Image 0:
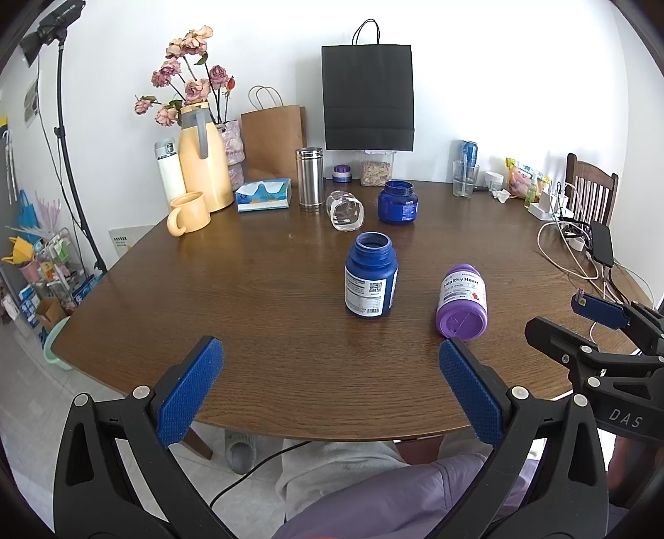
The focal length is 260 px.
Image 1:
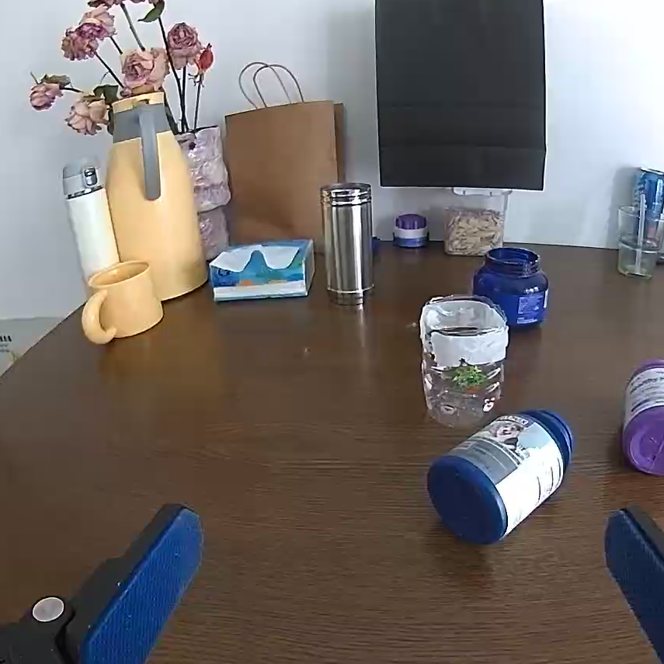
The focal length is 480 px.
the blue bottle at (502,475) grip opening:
2.4 in
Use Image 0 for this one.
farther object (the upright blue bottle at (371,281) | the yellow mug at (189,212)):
the yellow mug
